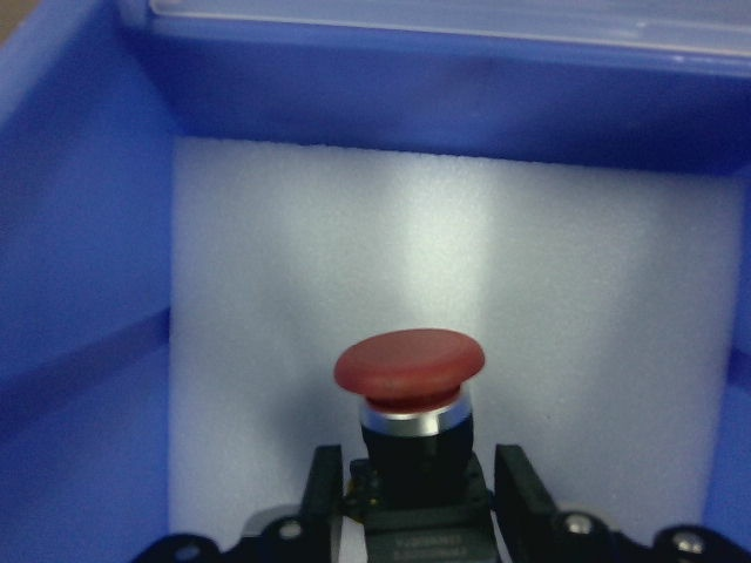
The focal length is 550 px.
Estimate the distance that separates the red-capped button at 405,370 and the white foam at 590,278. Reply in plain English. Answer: Close to 7.3 centimetres.
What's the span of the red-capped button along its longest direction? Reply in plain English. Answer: 3.7 centimetres, roughly.
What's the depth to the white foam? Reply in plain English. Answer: It's 16.8 centimetres away.
